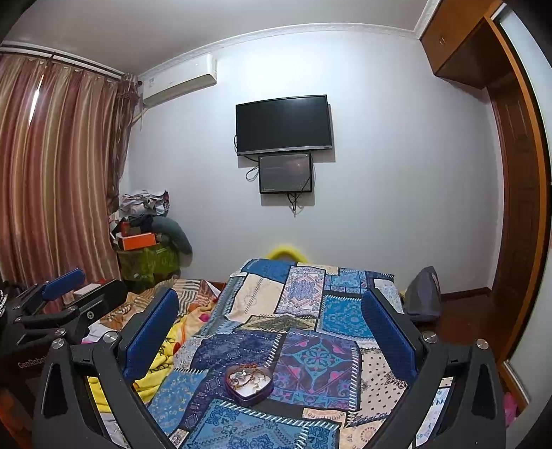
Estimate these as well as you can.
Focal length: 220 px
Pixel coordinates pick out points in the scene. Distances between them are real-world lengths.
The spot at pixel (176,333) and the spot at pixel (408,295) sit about 62.2in from each other.
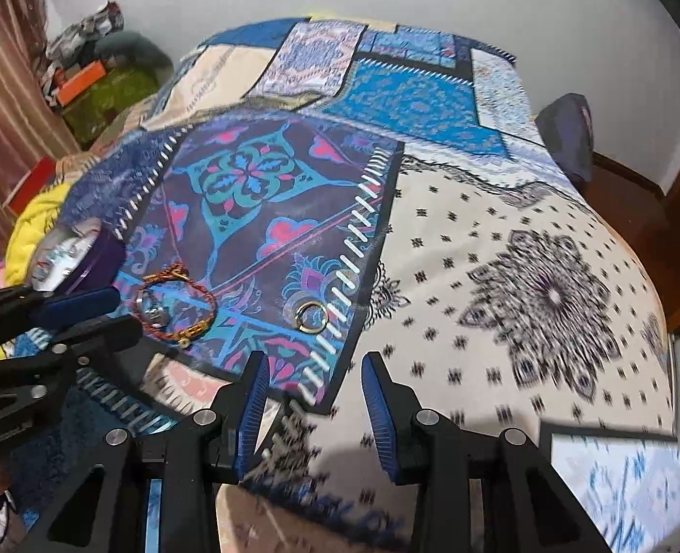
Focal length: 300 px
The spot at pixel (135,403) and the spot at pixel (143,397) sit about 0.3in from each other.
